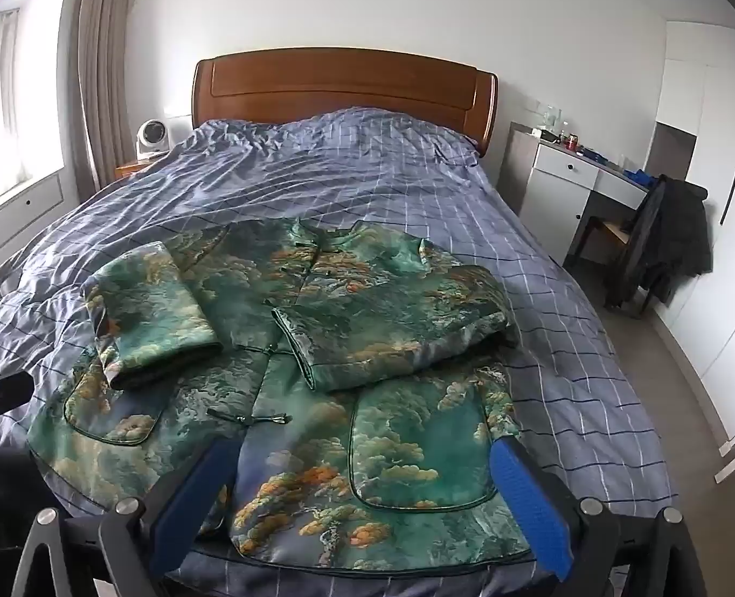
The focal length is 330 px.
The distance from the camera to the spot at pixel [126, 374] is 28.5 cm.
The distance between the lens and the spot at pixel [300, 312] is 39.7 cm.
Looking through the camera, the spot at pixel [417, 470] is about 26.7 cm away.
